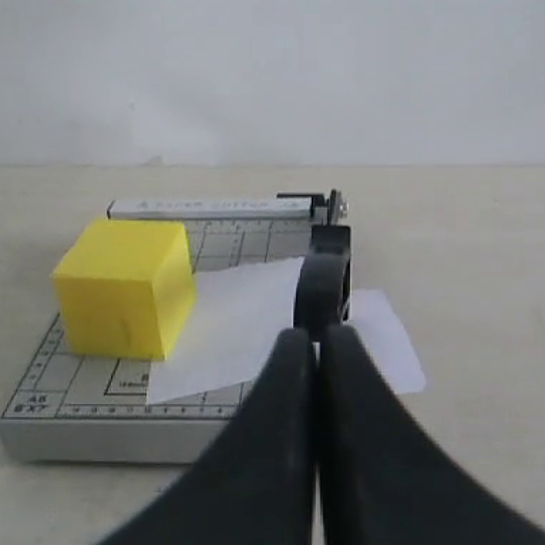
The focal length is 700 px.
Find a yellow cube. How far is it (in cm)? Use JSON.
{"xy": [123, 279], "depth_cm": 39.8}
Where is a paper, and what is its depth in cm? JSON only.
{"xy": [245, 300], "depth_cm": 47.1}
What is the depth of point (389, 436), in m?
0.083
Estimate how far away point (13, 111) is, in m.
0.708
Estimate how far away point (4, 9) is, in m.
0.654
